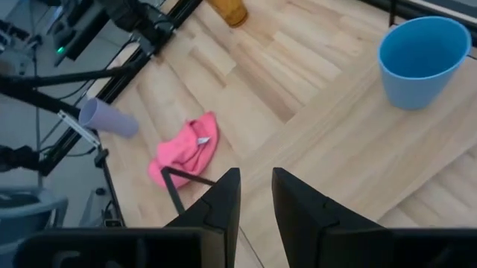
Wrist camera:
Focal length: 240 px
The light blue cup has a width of 8.1 centimeters.
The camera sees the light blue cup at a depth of 29.0 centimeters.
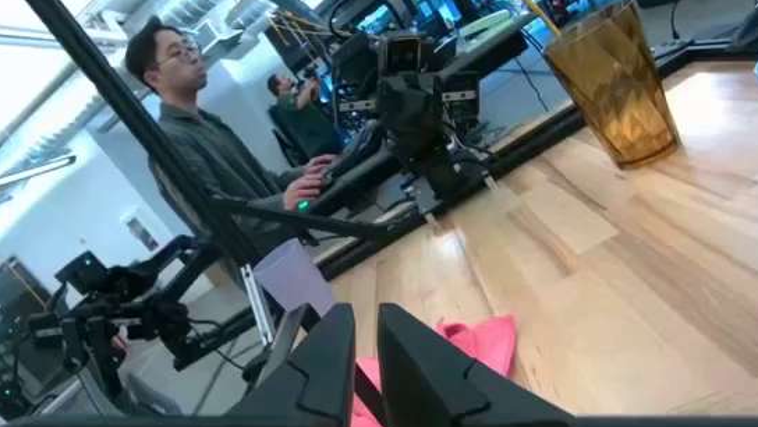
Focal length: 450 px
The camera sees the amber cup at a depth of 44.4 centimeters.
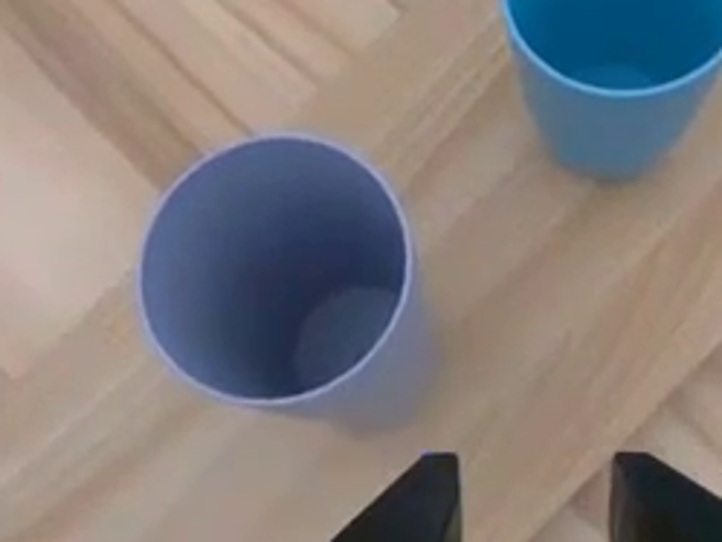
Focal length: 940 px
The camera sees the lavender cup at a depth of 35.9 centimeters.
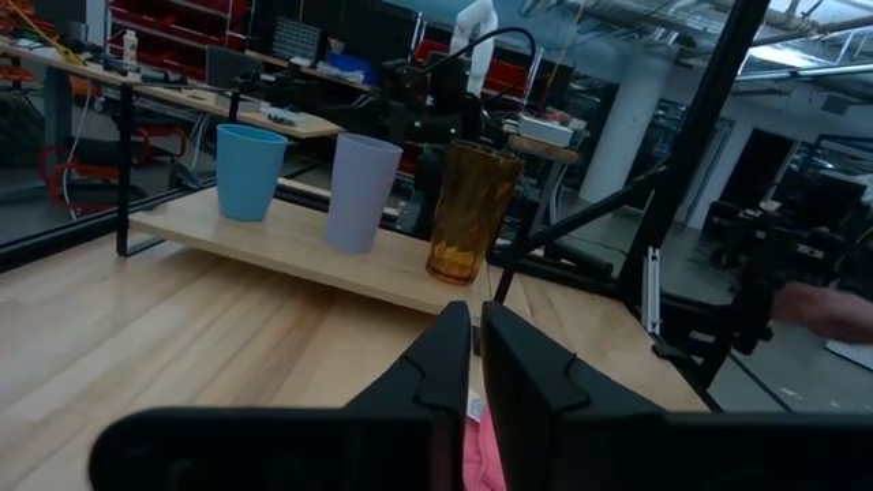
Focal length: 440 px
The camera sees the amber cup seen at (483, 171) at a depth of 48.5 centimeters.
